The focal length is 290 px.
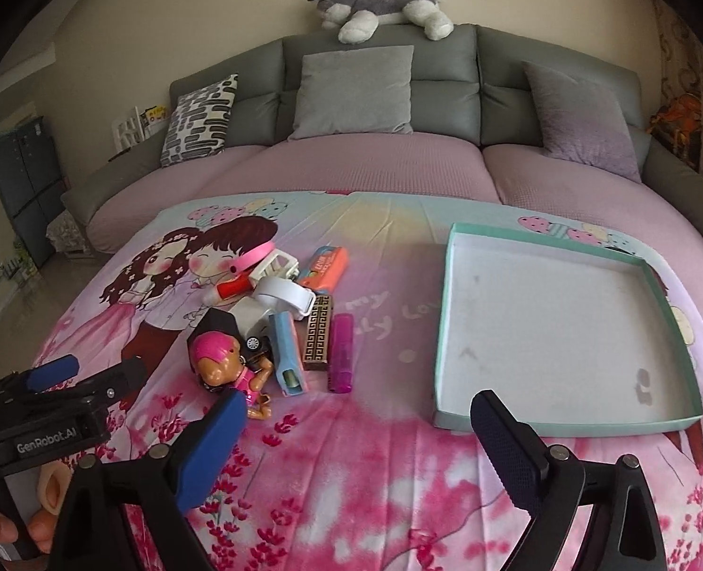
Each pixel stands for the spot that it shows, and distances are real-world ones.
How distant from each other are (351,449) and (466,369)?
11.1 centimetres

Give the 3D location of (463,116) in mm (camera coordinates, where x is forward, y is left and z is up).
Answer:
(827, -378, 594)

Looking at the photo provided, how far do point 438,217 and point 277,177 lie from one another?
402 millimetres

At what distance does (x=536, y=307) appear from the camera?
0.818 feet

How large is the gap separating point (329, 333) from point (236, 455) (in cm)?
13.2

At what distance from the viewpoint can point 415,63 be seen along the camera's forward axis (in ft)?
2.642

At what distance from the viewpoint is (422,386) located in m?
0.213

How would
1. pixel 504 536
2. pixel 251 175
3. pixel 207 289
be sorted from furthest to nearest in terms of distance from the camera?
pixel 251 175 → pixel 207 289 → pixel 504 536

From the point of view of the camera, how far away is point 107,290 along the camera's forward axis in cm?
36.5

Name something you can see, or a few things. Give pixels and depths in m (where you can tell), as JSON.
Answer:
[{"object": "brown harmonica", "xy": [318, 337], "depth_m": 0.248}, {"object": "dark cabinet", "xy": [25, 188]}, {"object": "teal tray", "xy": [447, 315]}, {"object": "light-blue case", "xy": [287, 353], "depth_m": 0.208}, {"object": "grey sofa", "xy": [443, 101], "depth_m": 0.816}, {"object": "orange toy", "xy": [325, 268], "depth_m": 0.307}]

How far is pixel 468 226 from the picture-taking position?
0.316 meters

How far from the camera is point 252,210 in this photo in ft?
1.566

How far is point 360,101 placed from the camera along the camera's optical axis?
782 mm

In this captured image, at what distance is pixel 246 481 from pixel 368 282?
0.226 m

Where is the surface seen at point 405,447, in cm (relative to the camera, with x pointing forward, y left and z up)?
(17.5, -3.7, -11.1)

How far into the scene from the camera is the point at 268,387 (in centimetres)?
22.7

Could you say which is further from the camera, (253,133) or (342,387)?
(253,133)

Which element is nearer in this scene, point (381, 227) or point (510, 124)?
point (381, 227)
